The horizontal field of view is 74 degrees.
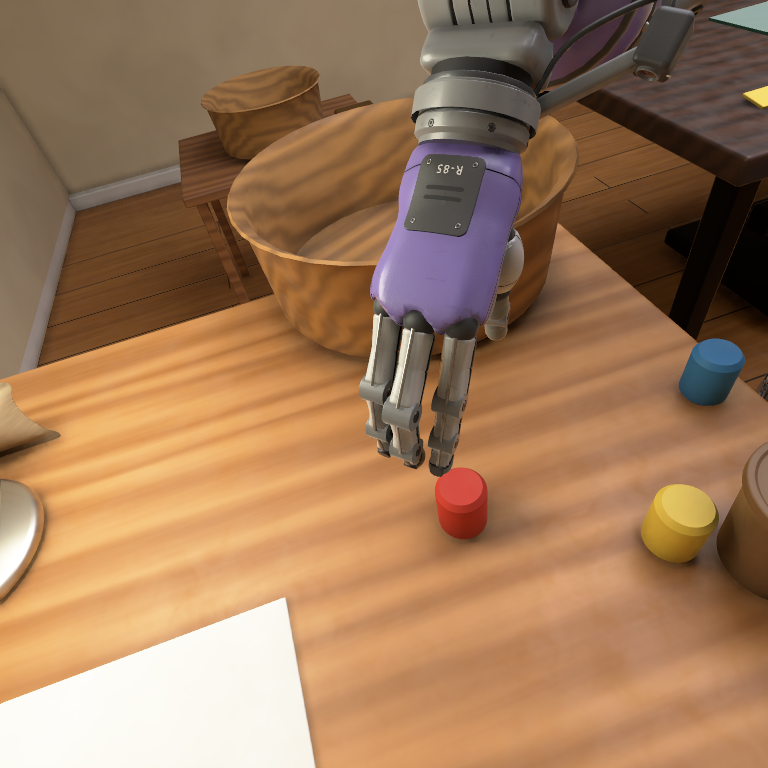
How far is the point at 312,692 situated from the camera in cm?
38.8

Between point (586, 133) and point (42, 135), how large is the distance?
2.725m

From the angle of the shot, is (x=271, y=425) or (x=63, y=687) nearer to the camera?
(x=63, y=687)

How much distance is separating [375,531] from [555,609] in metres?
0.164

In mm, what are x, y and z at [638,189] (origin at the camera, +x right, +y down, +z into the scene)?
(1058, -808, 2111)

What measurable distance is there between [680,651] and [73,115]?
3195 mm

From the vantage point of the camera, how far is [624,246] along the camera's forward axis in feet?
6.129

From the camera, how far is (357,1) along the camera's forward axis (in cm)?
257.7

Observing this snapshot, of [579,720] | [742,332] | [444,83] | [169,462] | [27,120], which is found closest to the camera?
[444,83]

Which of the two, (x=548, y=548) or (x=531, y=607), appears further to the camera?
(x=548, y=548)

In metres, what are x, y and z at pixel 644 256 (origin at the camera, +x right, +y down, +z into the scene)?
(0.929, -0.455, 1.812)

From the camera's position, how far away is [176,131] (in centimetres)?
272.5

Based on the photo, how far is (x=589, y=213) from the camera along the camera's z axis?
2.046 metres

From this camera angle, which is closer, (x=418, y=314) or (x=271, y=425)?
(x=418, y=314)

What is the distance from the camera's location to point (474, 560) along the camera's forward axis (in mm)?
438

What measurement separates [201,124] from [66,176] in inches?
30.27

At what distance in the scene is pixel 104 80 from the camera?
248.4cm

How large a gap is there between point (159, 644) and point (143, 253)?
231.0 centimetres

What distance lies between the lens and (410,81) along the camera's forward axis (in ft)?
9.543

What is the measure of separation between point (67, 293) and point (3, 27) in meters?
1.218

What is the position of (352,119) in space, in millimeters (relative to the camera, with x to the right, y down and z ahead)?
(-47, -392, 753)

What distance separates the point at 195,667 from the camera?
41.0 cm

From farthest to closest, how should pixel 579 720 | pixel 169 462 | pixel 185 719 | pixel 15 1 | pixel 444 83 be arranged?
pixel 15 1, pixel 169 462, pixel 185 719, pixel 579 720, pixel 444 83
